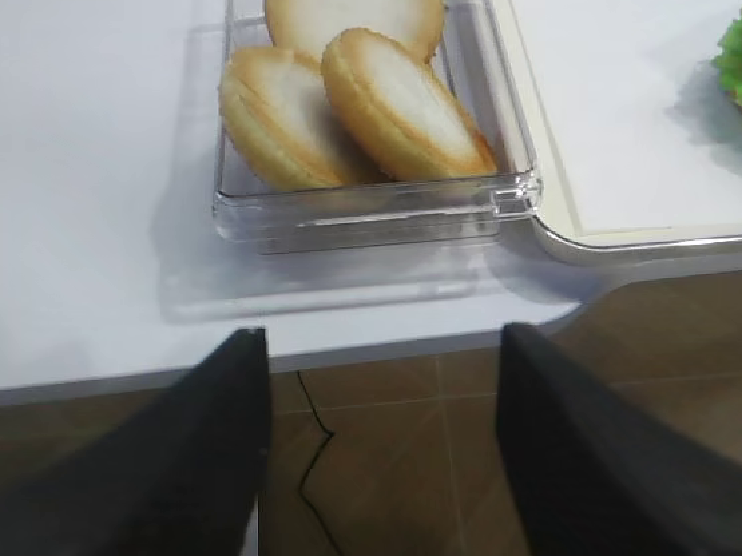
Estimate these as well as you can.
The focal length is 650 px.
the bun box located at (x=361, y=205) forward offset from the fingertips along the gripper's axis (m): 0.147
